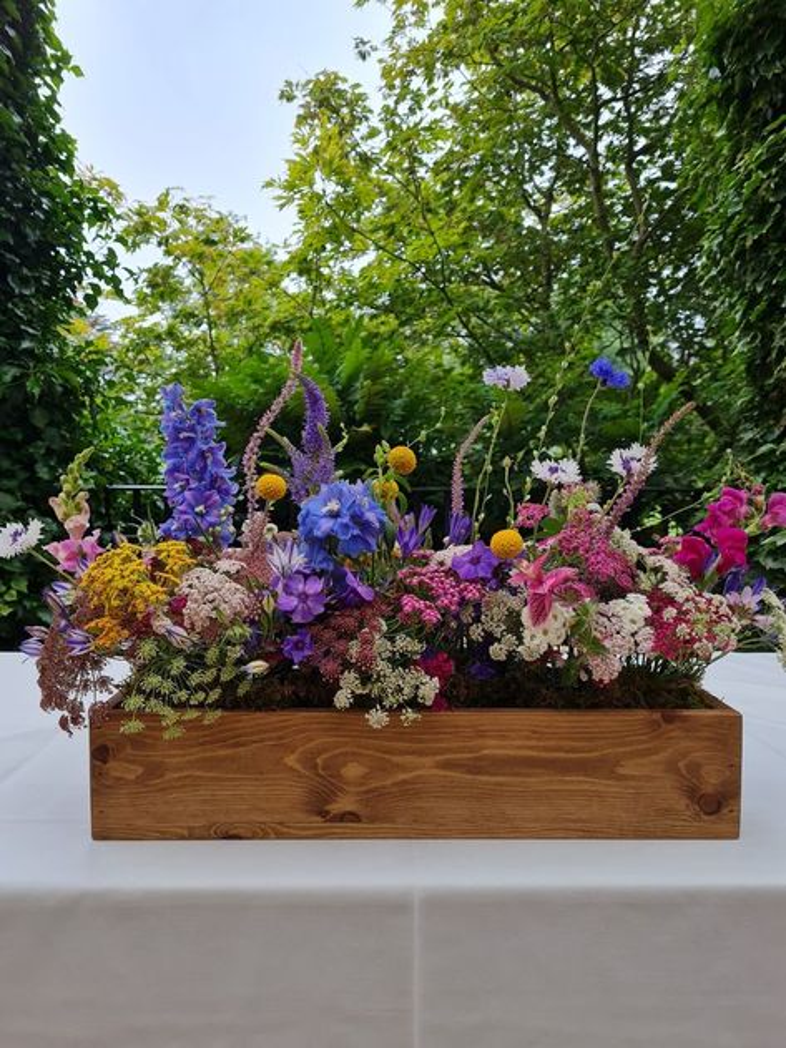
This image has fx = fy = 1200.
1. is the blue delphinium flower at [195, 470] thinner than 7.1 cm across
(yes/no)
Yes
2. Determine the length of the blue delphinium flower at [195, 470]. [centimetres] Use a full sentence.
In real life, the blue delphinium flower at [195, 470] is about 12.8 cm long.
3. Depth estimate for the wooden planter box at [419, 773], please. [centimetres] Use a full sentence.
The estimated depth of the wooden planter box at [419, 773] from the camera is 90.2 cm.
